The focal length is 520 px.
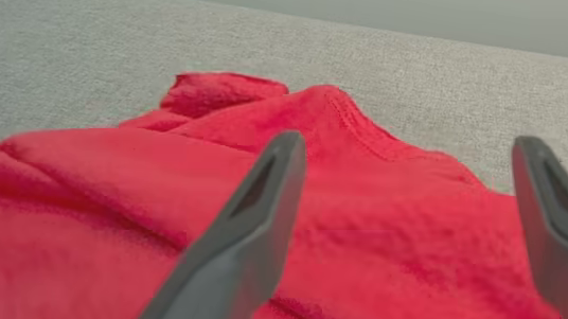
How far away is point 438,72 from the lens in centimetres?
32.6

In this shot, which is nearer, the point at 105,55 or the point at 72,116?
the point at 72,116

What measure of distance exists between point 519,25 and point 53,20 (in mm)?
426

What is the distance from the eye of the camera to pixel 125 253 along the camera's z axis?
0.724ft

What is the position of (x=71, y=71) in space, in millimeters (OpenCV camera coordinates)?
(-121, -52, 328)

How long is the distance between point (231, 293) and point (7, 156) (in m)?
0.19

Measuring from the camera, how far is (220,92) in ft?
0.87

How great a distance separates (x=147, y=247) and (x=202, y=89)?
8.4cm

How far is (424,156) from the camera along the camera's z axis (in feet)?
0.81

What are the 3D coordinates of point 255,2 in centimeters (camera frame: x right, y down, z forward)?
(-3.3, -18.8, 62.8)

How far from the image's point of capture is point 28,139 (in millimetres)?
241

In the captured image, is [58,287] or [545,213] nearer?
[545,213]

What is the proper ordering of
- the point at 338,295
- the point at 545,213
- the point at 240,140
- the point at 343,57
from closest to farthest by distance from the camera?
the point at 545,213
the point at 338,295
the point at 240,140
the point at 343,57

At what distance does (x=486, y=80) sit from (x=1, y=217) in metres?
0.26

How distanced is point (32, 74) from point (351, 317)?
240 millimetres

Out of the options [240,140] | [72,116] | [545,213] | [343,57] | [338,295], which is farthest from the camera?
[343,57]

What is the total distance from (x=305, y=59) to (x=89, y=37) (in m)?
0.14

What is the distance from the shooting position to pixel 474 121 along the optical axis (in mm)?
284

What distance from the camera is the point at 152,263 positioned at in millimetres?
217

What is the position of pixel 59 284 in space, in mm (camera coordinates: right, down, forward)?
(-79, 44, 213)

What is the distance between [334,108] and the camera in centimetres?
25.4

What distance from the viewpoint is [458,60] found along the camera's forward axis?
34.0 centimetres
